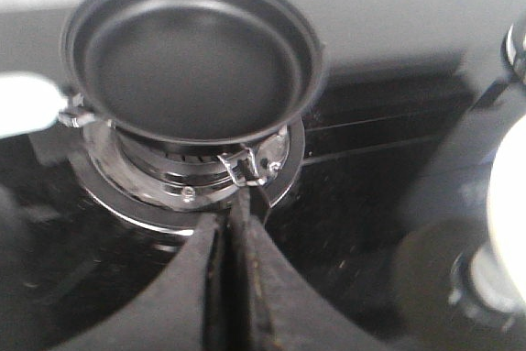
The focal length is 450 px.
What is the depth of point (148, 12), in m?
0.344
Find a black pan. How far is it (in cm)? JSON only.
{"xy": [199, 61], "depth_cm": 32.7}
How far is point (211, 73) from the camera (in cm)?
32.0
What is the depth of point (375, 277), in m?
0.299
